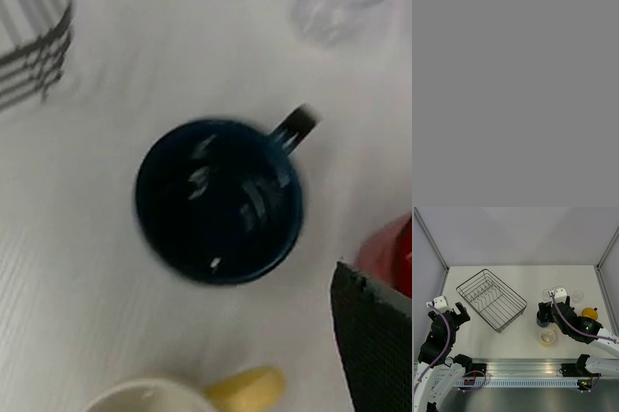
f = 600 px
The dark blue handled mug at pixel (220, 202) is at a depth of 38 cm.
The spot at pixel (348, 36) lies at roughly 43 cm from the camera.
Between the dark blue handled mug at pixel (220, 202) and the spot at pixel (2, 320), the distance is 16 cm.
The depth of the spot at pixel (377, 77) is 42 cm.
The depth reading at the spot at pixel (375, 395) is 12 cm.
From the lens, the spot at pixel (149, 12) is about 42 cm away.
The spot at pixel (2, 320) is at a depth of 37 cm.
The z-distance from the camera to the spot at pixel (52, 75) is 41 cm.
